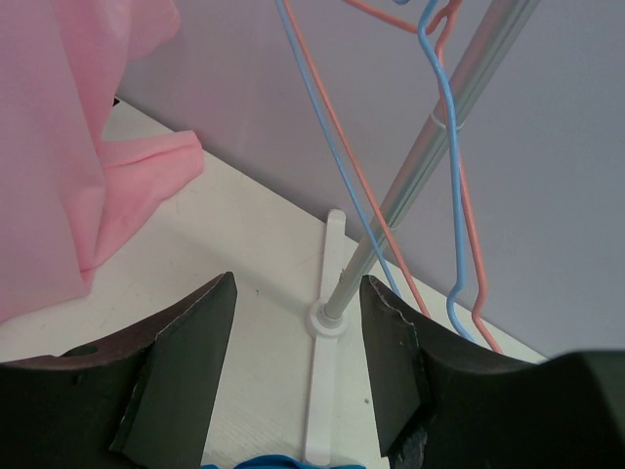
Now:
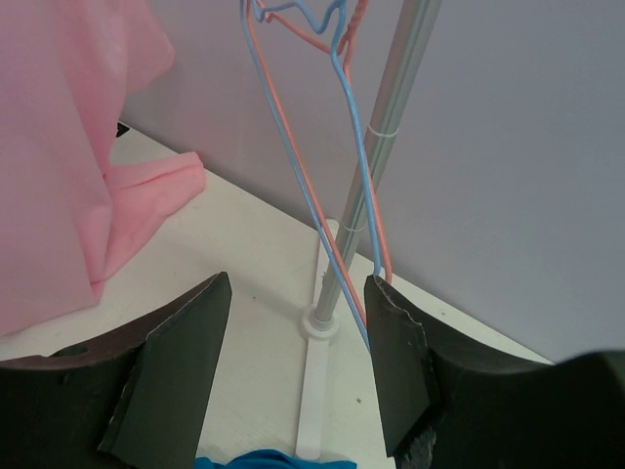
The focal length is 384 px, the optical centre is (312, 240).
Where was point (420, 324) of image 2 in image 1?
on the gripper
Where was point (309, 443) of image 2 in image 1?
[318, 446]
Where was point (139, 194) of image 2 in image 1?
[132, 175]
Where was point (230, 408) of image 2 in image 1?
[234, 410]
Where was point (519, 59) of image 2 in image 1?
[570, 50]
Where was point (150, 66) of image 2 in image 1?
[154, 33]
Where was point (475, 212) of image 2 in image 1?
[495, 210]
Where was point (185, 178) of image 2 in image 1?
[182, 159]
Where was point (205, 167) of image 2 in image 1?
[203, 148]
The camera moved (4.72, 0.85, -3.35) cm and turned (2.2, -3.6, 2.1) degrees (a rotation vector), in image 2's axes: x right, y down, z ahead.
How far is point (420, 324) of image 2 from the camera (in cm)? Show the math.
Same point in image 1: it moves with the camera, so can't triangulate
Depth by eye: about 9.5 cm
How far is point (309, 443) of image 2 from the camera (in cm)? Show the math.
Same point in image 1: (318, 446)
Lens distortion: small
Corrected for the turn = (318, 446) rotated by (-2.2, 3.6, -2.1) degrees = (351, 465)
Parallax in x = 351 - 309 = 42 px
Pixels from centre = 351 - 312 = 39 px
Depth = (focal length * move right - pixels from centre * move ahead) / parallax = (384 * 4.72 - 39 * (-3.35)) / 42 = (1812.48 - (-130.65)) / 42 = 1943.13 / 42 = 46.3 cm
